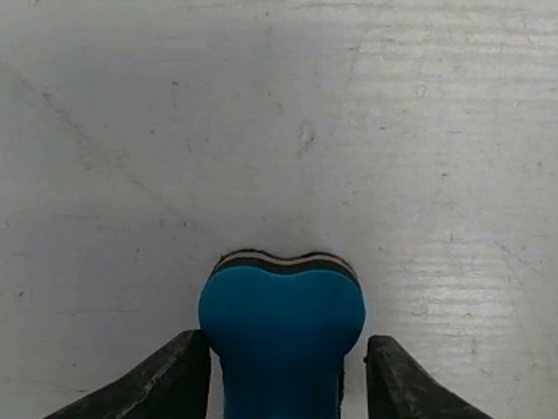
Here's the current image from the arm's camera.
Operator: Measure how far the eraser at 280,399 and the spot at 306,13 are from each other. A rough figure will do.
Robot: The direct distance between the eraser at 280,399 and the spot at 306,13 works out to 4 inches.
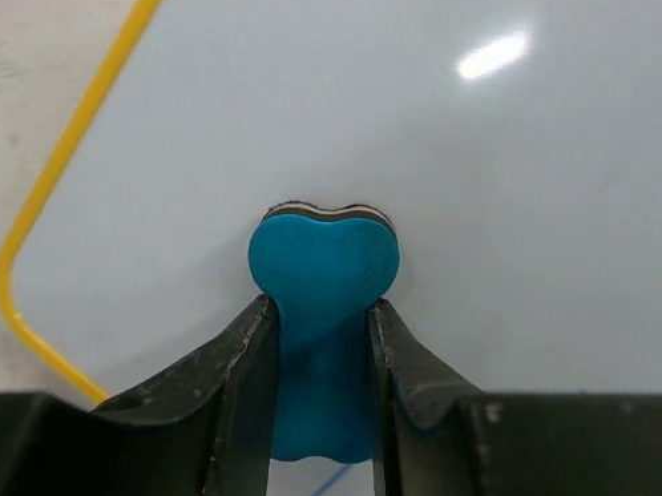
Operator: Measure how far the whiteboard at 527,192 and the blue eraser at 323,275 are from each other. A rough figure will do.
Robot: The direct distance between the whiteboard at 527,192 and the blue eraser at 323,275 works out to 3 inches.
